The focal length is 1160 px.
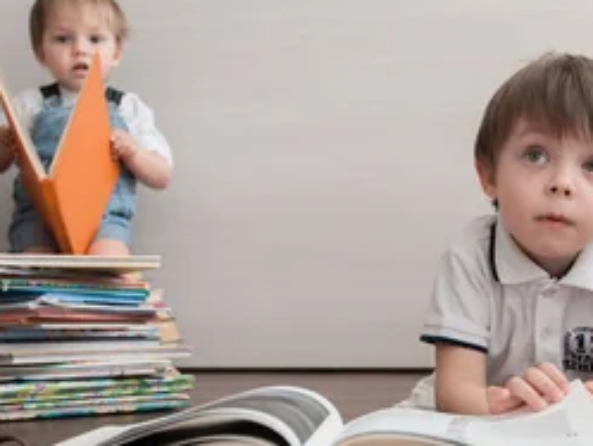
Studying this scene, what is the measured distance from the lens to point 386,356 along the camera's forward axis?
2.51 metres

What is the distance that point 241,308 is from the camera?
8.48 ft

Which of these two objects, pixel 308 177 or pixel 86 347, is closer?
pixel 86 347

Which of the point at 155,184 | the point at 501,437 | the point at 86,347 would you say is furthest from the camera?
the point at 155,184

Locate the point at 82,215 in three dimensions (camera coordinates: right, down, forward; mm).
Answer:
(-373, -11, 2078)

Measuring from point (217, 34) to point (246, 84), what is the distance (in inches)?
5.0

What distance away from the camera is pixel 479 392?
126cm

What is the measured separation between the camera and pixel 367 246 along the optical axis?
8.29 ft

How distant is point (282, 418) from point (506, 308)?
50 centimetres

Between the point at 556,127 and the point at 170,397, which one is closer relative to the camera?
the point at 556,127

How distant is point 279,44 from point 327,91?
0.15 m

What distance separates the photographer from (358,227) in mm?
2532

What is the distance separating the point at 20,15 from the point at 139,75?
0.32 m

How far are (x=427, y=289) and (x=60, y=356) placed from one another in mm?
1007

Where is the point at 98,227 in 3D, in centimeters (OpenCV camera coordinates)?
(-38, 1, 227)

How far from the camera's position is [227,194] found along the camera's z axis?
2.60m

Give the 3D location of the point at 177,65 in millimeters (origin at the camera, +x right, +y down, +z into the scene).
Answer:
(-260, -346, 2630)

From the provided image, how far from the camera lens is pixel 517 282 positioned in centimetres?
130

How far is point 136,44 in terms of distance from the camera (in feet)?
8.65

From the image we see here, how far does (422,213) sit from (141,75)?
699 millimetres

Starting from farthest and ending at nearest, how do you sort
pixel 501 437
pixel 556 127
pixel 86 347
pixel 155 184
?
pixel 155 184, pixel 86 347, pixel 556 127, pixel 501 437

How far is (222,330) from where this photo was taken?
259 cm
